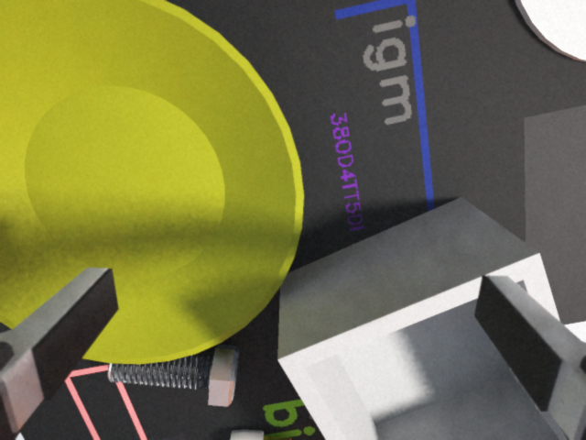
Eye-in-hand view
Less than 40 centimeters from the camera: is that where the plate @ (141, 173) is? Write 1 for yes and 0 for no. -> 1
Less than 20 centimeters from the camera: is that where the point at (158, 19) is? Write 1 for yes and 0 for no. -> 1
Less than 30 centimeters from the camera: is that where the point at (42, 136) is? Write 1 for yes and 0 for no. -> 1
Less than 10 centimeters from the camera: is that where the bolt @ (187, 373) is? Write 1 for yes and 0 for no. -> 0
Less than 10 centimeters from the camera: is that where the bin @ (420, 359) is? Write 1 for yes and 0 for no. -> 0
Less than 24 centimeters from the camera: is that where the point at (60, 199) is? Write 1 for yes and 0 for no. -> 1
